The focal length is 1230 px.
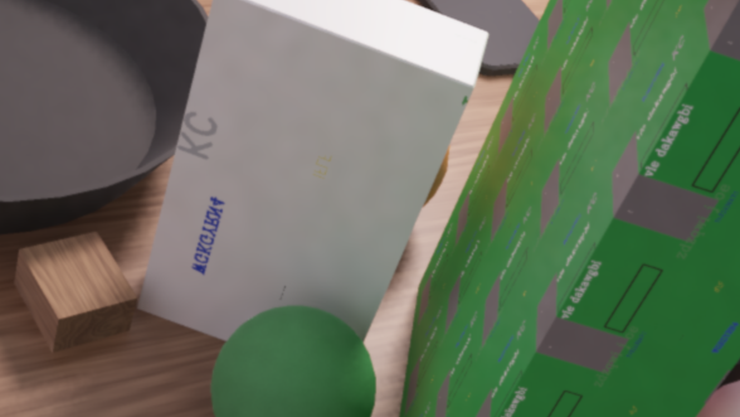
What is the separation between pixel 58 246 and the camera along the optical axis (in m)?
0.53

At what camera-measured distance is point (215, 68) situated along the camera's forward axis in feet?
1.50

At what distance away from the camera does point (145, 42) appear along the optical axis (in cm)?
66.7

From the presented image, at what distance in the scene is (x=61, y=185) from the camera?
585 mm

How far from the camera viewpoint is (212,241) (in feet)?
1.68

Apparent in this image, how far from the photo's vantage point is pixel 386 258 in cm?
49.9

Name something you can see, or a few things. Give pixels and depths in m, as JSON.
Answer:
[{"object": "box", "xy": [303, 146], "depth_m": 0.472}, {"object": "block", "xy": [74, 291], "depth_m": 0.518}]

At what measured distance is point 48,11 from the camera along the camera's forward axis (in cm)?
67.8

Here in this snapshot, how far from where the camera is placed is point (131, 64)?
2.185 feet
